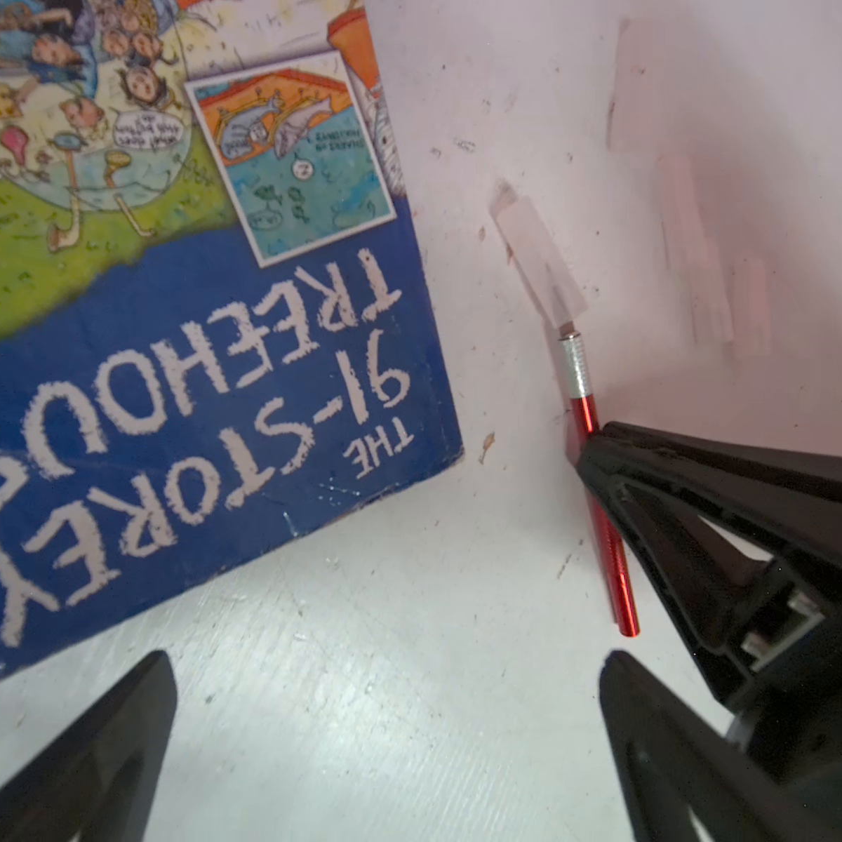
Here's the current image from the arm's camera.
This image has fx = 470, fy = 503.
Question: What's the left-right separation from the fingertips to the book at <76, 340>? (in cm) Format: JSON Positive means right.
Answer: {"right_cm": -5.9}

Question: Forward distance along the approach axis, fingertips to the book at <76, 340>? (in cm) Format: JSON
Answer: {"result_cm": 2.4}

